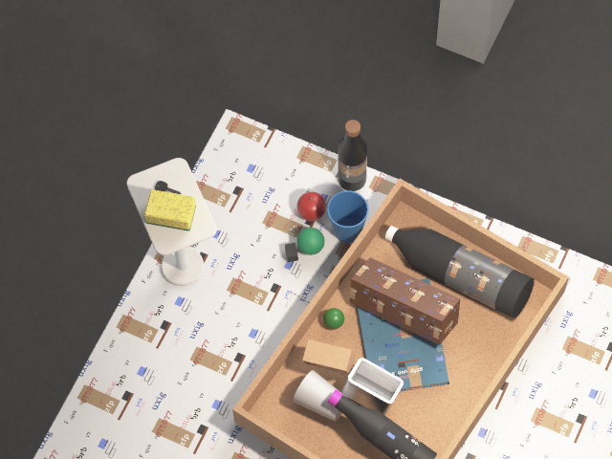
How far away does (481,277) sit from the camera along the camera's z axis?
369.7 centimetres

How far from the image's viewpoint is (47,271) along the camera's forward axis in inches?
190.41

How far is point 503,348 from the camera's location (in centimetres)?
375.0

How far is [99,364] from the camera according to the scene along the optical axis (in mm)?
3752

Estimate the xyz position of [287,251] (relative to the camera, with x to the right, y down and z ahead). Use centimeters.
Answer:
(-3.8, 4.4, 382.3)

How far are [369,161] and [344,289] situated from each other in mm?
1189

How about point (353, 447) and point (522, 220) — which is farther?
point (522, 220)

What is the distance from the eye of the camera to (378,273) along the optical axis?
3.737 m

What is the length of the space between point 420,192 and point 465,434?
51.8cm

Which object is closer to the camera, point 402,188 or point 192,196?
point 192,196

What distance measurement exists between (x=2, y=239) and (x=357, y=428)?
1587mm

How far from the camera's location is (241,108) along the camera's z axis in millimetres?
5029

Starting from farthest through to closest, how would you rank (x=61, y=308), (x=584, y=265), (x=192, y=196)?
(x=61, y=308), (x=584, y=265), (x=192, y=196)

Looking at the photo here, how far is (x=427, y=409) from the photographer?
369.8cm

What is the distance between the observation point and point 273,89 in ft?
16.577

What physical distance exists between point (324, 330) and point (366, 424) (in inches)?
10.19

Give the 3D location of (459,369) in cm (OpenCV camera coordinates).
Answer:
(30.6, 27.9, 373.3)
